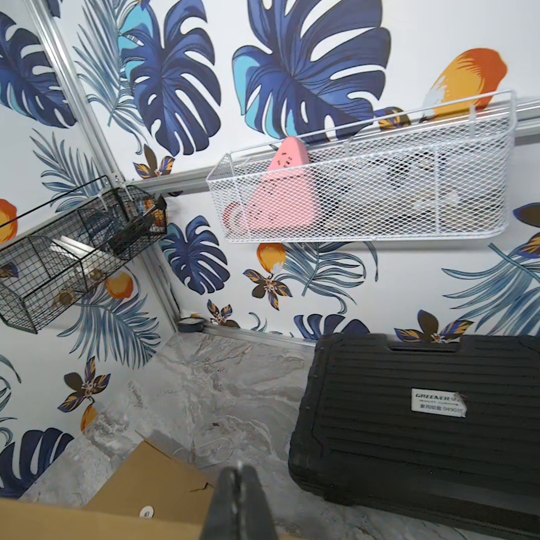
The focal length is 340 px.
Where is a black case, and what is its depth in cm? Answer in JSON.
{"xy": [509, 471], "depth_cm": 39.6}
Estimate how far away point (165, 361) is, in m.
0.90
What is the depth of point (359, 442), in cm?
48.1
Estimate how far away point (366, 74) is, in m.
0.47
